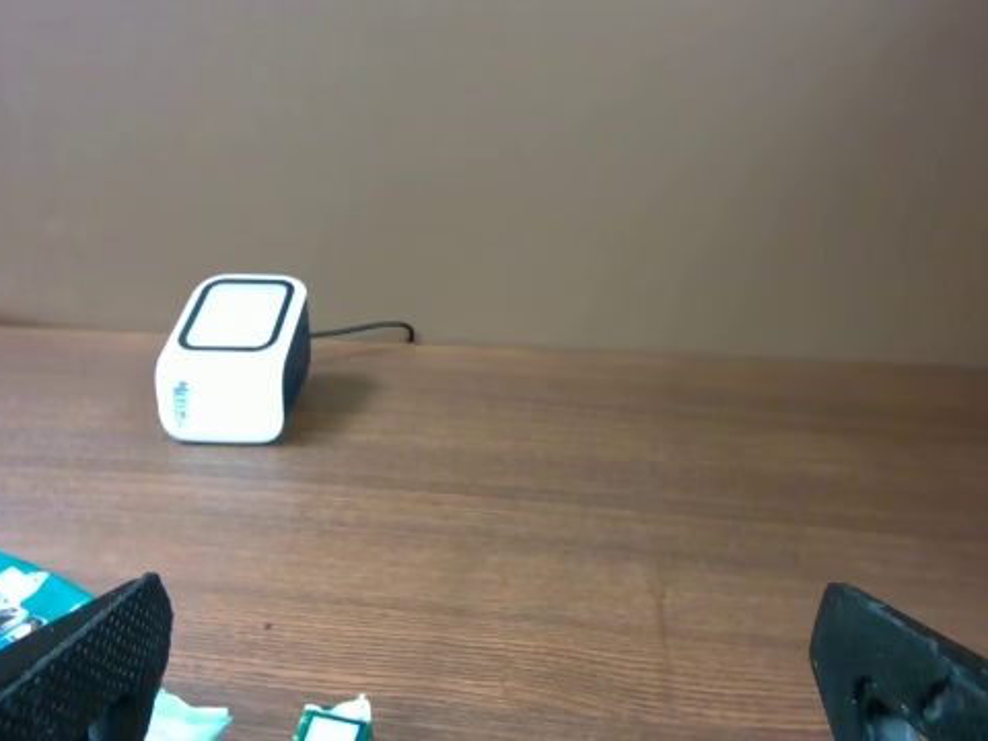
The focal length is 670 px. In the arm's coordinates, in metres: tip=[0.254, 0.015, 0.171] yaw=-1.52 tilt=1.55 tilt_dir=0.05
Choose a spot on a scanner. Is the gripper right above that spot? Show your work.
Scanner: pixel (235, 361)
Where the gripper would land: below the picture
Offset right in the picture ≈ -0.176 m
Offset up in the picture ≈ 0.344 m
Picture right, in the arm's axes = (cos(yaw), sin(yaw)) = (cos(-1.52), sin(-1.52)) = (0.051, -0.999)
Picture up, in the arm's axes = (-sin(yaw), cos(yaw)) = (0.999, 0.051)
Move = offset right · picture right + offset up · picture up = -0.176 · (0.051, -0.999) + 0.344 · (0.999, 0.051) = (0.335, 0.193) m
Goal = tip + move = (0.254, 0.015) + (0.335, 0.193) = (0.589, 0.208) m
Length of the move = √(0.335² + 0.193²) = 0.387 m
Lined up (within 0.02 m)? 0.387 ≥ 0.02, so no
